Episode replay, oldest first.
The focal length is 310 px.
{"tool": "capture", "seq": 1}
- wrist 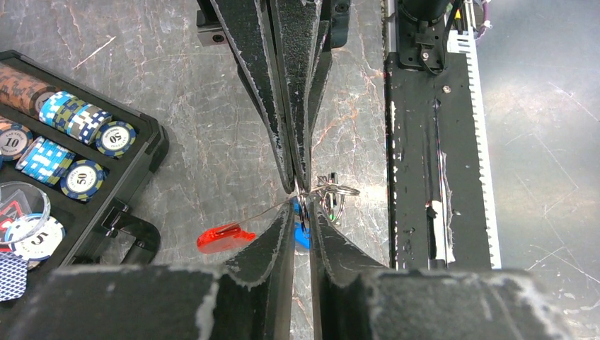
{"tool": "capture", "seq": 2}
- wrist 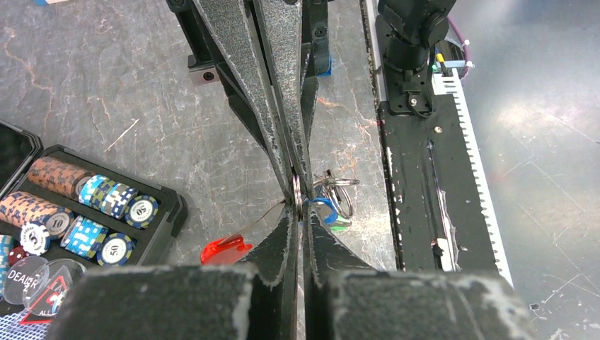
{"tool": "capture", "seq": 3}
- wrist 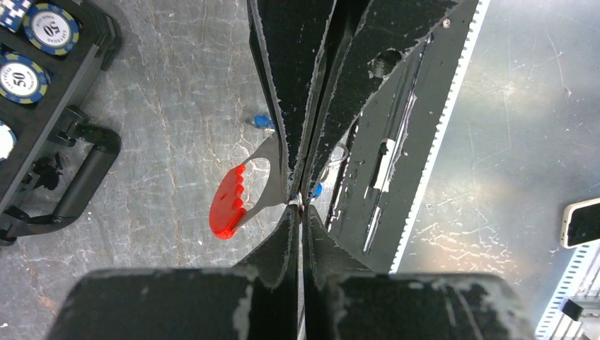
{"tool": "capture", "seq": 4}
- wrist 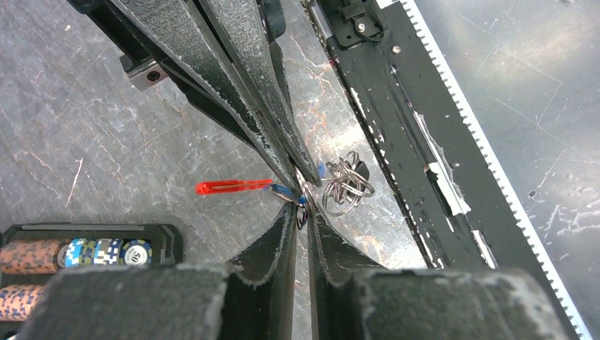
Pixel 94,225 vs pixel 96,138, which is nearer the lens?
Pixel 94,225.
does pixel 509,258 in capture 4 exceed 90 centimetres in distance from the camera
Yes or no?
No.
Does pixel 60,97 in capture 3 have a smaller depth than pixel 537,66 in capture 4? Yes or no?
Yes.
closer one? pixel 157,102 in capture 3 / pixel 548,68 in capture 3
Pixel 157,102 in capture 3.
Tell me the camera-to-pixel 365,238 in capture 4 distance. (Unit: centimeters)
38 centimetres.
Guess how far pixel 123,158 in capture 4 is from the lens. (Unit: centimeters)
42 centimetres.
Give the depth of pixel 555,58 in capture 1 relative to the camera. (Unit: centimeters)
44 centimetres.
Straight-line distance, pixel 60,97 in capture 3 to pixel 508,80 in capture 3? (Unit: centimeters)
52 centimetres.
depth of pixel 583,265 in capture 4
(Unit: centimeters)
36 centimetres.
